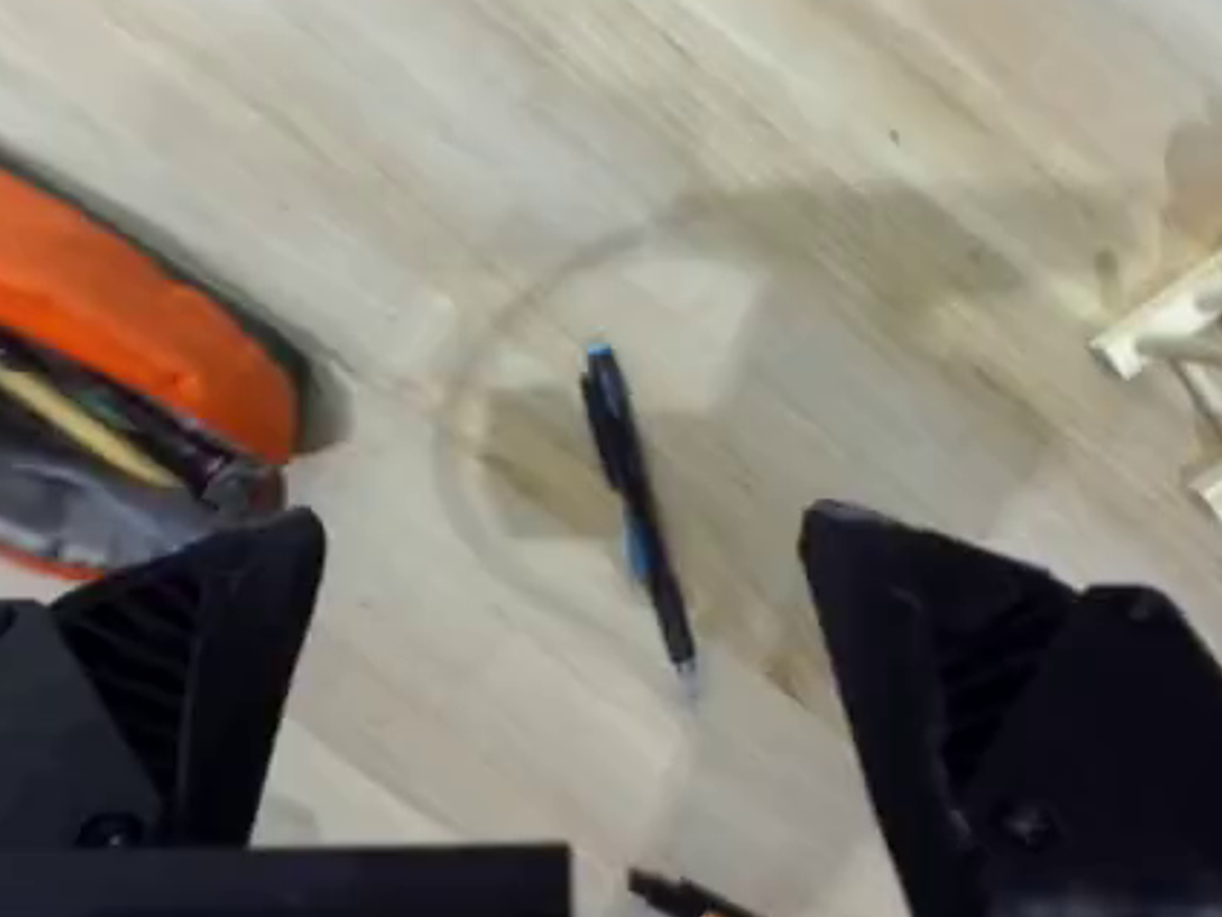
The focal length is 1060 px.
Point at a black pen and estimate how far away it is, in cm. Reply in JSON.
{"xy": [603, 379], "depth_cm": 39.9}
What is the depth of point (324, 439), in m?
0.420
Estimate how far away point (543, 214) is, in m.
0.400
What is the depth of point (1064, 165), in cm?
38.6
